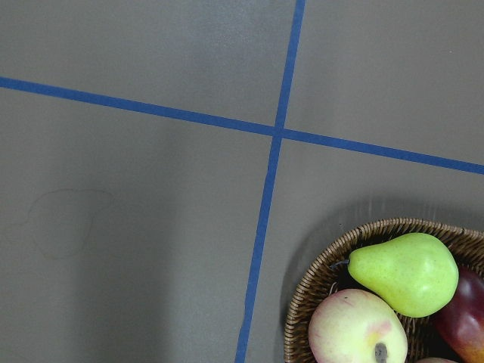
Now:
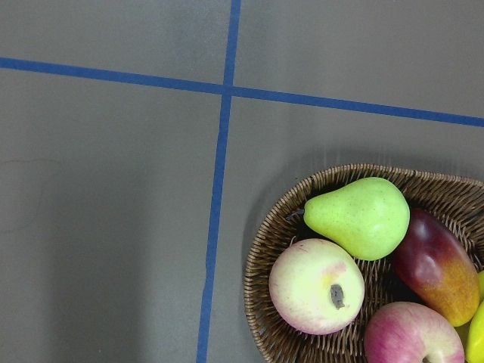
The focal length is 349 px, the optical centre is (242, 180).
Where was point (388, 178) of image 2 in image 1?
[435, 234]
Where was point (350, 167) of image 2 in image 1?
[399, 221]
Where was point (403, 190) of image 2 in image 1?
[448, 246]
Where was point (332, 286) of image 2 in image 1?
[377, 344]
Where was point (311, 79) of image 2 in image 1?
[362, 126]
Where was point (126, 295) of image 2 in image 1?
[166, 328]
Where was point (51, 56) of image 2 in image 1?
[110, 89]
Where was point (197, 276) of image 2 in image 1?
[235, 315]
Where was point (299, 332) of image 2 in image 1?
out of view
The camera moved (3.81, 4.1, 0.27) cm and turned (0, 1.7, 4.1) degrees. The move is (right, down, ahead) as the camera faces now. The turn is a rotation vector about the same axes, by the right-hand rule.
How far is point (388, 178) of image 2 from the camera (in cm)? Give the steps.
Same point in image 1: (435, 234)
Lens distortion: small
Corrected for the turn = (435, 234) rotated by (0, -1.7, -4.1) degrees = (425, 220)
Shift in y = 220 - 178 = 42 px
Pixels from centre = 220 - 180 = 40 px
Depth = (focal length * move down - pixels from centre * move ahead) / shift = (349 * 4.1 - 40 * 0.27) / 42 = (1430.9 - 10.8) / 42 = 1420.1 / 42 = 33.8 cm
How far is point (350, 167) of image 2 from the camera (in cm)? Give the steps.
Same point in image 1: (399, 221)
Lens distortion: small
Corrected for the turn = (399, 221) rotated by (0, -1.7, -4.1) degrees = (389, 210)
Shift in y = 210 - 167 = 43 px
Pixels from centre = 210 - 180 = 30 px
Depth = (focal length * move down - pixels from centre * move ahead) / shift = (349 * 4.1 - 30 * 0.27) / 43 = (1430.9 - 8.1) / 43 = 1422.8 / 43 = 33.1 cm
